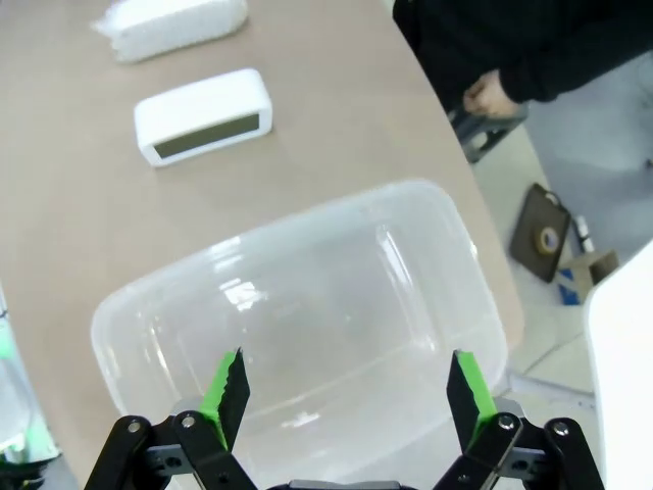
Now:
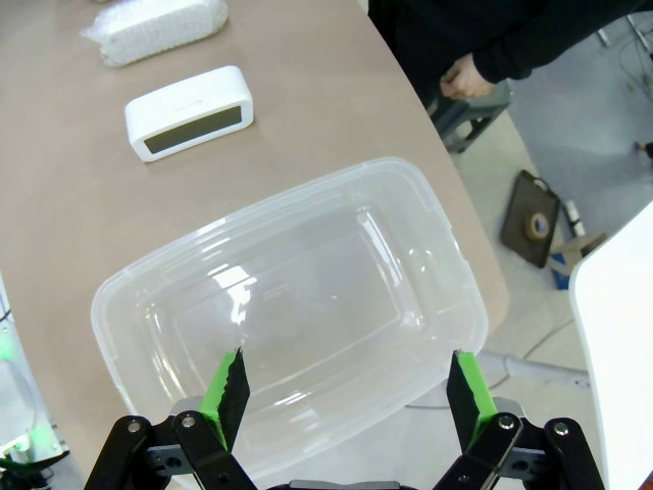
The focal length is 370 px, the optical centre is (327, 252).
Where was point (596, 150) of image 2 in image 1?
[608, 166]
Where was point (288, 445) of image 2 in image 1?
[294, 471]
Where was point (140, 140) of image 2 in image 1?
[150, 145]
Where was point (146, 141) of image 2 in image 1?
[156, 146]
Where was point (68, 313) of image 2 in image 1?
[69, 322]
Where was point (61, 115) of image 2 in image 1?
[68, 112]
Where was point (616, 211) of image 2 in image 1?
[625, 228]
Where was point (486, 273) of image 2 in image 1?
[503, 297]
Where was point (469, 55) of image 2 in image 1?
[495, 71]
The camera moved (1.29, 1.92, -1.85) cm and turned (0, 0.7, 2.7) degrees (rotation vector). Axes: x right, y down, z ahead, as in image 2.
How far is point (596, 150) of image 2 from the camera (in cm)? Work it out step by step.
In image 1: (608, 166)
Lens distortion: too large to triangulate
Estimated depth ≈ 173.4 cm
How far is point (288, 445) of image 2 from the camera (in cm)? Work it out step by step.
In image 1: (294, 471)
Lens distortion: too large to triangulate
Estimated depth ≈ 31.4 cm
